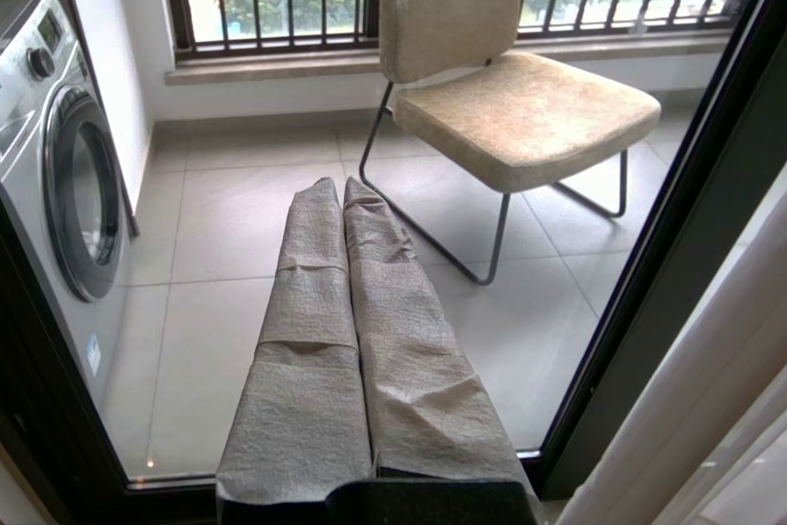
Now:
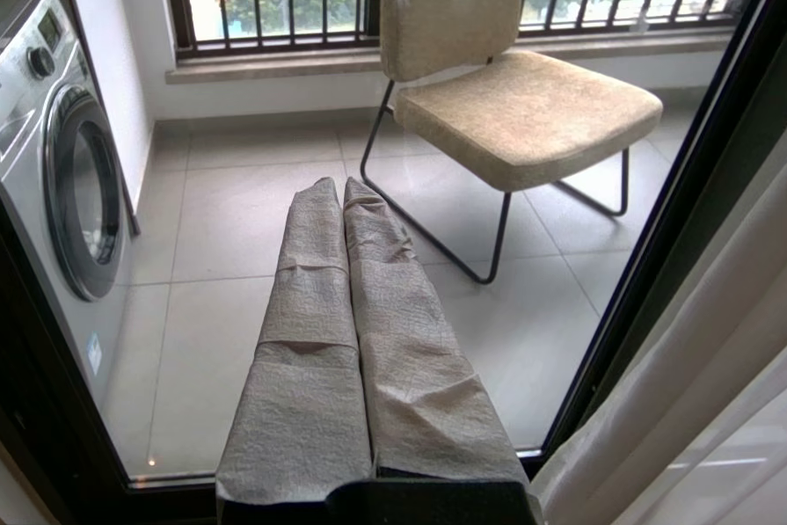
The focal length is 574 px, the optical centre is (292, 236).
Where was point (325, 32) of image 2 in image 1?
[324, 33]
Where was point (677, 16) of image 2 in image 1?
[675, 18]
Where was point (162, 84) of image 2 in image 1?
[161, 85]
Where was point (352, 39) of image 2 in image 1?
[351, 40]
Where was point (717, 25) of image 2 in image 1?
[715, 28]
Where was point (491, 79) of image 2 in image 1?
[490, 81]
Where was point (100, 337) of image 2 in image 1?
[99, 338]
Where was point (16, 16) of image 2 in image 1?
[15, 17]
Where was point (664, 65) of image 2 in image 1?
[662, 67]
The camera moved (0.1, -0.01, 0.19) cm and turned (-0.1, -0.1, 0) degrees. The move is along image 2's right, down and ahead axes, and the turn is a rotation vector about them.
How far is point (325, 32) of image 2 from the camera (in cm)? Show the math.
Same point in image 1: (324, 33)
Lens distortion: small
Corrected for the turn = (324, 33) rotated by (0.1, 0.1, 0) degrees = (325, 32)
Parallax in x = 325 - 325 = 0 px, too small to triangulate
Estimated depth ≈ 239.7 cm
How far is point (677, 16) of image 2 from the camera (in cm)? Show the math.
Same point in image 1: (675, 18)
Lens distortion: small
Corrected for the turn = (675, 18) rotated by (0.1, 0.1, 0) degrees = (677, 17)
Parallax in y = 17 - 16 = 1 px, too small to triangulate
Estimated depth ≈ 236.3 cm
